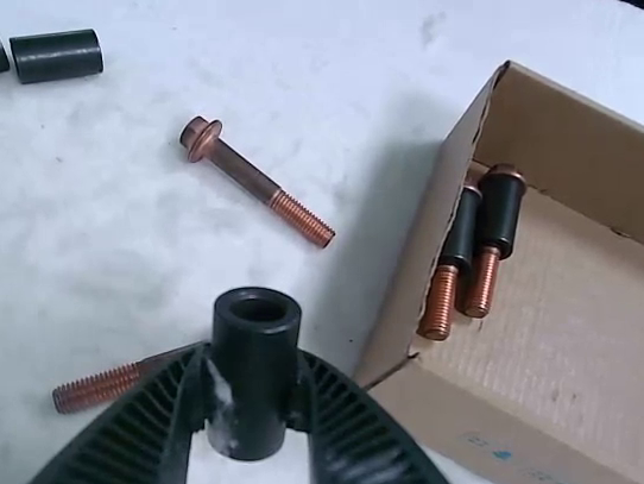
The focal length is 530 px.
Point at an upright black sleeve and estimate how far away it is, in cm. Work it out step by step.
Location: (254, 387)
Endpoints: (246, 461), (258, 287)
Size in pixels = sqrt((258 - 246)**2 + (461 - 287)**2) = 174 px
Actual size ~ 4.2 cm
Depth = focal length * actual size / size in pixels = 530 * 4.2 / 174 = 12.8 cm
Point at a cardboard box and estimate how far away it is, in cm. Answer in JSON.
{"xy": [549, 357], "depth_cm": 22.3}
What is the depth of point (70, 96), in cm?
23.0
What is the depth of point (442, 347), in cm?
21.4
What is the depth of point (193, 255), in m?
0.209
